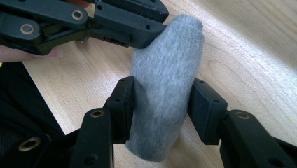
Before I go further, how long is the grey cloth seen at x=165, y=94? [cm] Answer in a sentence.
That's around 7.8 cm.
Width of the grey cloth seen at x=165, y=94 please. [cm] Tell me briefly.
Maybe 3.1 cm.
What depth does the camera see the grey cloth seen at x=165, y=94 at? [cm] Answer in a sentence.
That's 7.5 cm.
